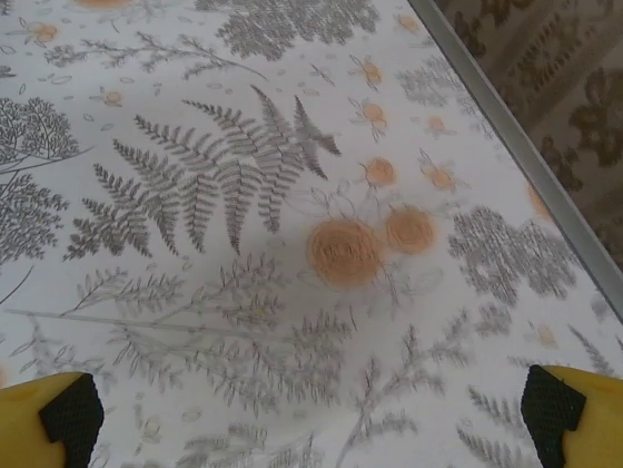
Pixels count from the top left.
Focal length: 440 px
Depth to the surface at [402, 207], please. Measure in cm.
About 25.1 cm.
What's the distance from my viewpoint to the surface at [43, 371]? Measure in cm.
About 18.5 cm.
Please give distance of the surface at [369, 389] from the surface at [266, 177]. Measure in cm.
About 12.3 cm.
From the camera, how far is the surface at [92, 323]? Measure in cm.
About 19.7 cm.
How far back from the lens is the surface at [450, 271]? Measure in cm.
About 23.9 cm.
